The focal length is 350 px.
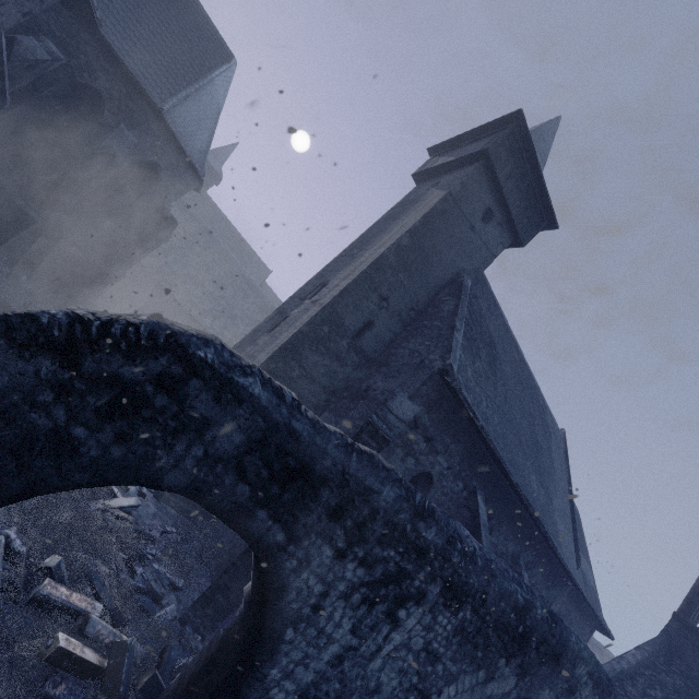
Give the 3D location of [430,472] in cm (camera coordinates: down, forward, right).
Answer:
(337, 959, 223)

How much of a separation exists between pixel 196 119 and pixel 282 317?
9.06 meters

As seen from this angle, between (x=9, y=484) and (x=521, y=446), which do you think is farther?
(x=521, y=446)

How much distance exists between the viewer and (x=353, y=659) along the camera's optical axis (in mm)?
4035

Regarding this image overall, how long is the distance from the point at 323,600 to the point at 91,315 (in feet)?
11.6

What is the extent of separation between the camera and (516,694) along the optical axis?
5469 millimetres

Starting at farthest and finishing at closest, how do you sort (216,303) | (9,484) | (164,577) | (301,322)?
1. (216,303)
2. (301,322)
3. (164,577)
4. (9,484)

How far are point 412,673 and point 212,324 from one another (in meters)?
27.0

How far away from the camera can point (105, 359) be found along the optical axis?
2623 mm

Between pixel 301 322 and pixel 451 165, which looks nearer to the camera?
pixel 301 322

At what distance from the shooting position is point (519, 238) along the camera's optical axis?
41.7ft

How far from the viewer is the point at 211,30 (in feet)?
47.4

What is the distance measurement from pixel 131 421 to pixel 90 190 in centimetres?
1344

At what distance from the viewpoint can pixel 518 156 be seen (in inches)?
466

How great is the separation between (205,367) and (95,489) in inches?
214

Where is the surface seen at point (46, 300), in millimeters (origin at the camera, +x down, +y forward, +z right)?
(-1658, 11922, -10339)

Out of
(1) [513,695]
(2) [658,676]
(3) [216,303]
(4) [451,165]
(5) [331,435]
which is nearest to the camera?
(5) [331,435]

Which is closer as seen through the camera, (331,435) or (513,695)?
(331,435)

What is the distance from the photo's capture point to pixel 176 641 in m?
5.81

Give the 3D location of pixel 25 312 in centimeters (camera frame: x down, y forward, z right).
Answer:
(-26, 248, -230)

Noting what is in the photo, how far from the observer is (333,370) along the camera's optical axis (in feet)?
33.9

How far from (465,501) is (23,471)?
34.1ft

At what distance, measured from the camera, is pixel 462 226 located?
1155cm
